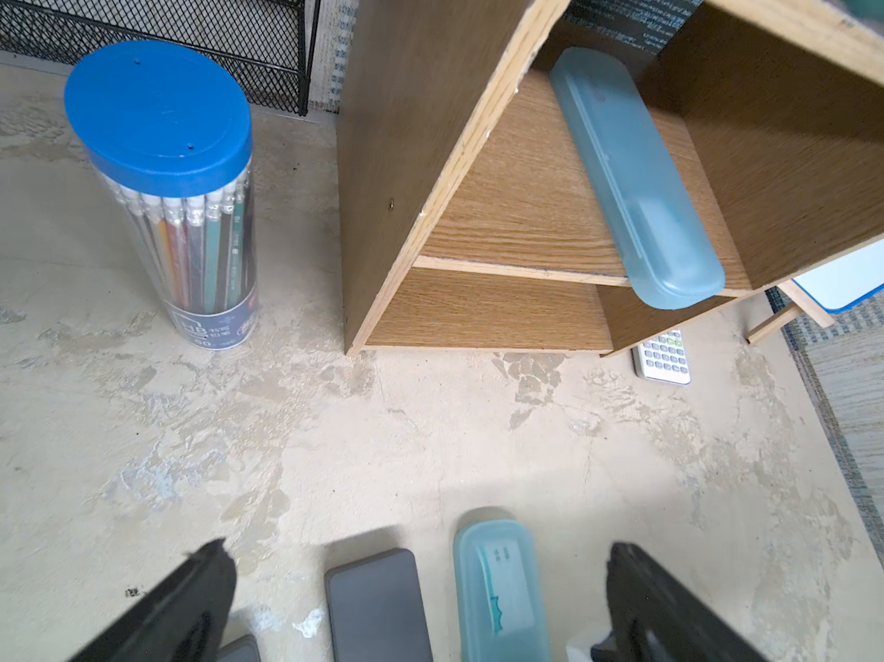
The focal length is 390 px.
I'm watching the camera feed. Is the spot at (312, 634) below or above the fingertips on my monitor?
Below
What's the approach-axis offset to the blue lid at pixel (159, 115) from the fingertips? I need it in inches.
~5 in
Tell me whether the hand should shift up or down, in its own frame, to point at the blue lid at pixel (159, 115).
Up
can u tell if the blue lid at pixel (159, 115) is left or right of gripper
Left
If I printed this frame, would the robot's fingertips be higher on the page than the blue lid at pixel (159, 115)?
No
